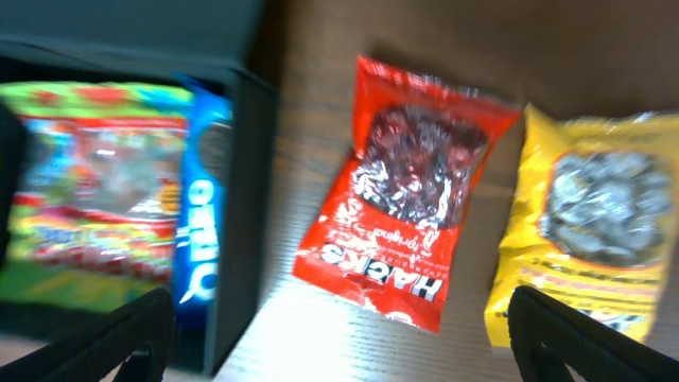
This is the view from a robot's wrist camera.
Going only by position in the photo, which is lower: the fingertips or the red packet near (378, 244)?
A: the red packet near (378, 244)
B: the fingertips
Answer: B
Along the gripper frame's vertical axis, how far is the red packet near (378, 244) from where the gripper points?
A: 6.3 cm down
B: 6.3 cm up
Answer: A
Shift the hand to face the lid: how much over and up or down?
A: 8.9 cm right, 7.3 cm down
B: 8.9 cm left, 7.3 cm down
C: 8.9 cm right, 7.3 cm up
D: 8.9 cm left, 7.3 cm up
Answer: D
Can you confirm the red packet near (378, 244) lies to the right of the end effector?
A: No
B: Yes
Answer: B
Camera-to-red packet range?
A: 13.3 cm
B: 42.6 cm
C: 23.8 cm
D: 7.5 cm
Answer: C
